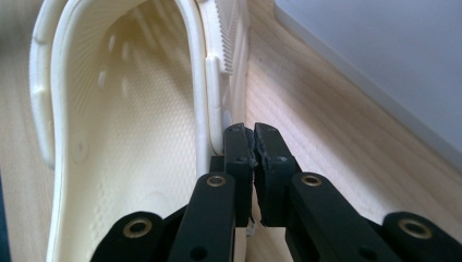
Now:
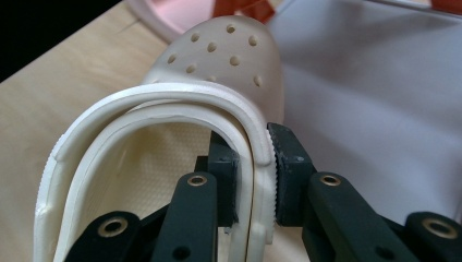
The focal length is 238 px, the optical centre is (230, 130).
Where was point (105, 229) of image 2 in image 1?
on the gripper
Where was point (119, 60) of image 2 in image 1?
out of view
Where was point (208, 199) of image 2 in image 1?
on the gripper
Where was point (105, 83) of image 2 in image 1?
out of view
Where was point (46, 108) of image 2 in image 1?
out of view
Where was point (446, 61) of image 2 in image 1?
out of view
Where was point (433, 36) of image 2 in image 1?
out of view
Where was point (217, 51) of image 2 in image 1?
out of view
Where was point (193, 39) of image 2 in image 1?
out of view
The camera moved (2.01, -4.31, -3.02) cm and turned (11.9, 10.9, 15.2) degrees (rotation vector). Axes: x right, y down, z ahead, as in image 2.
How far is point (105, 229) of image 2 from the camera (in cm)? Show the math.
Same point in image 1: it moves with the camera, so can't triangulate
Depth by eye: about 5.6 cm
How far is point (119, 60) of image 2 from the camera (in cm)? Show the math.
Same point in image 1: out of view, so can't triangulate
Depth by eye: about 31.3 cm
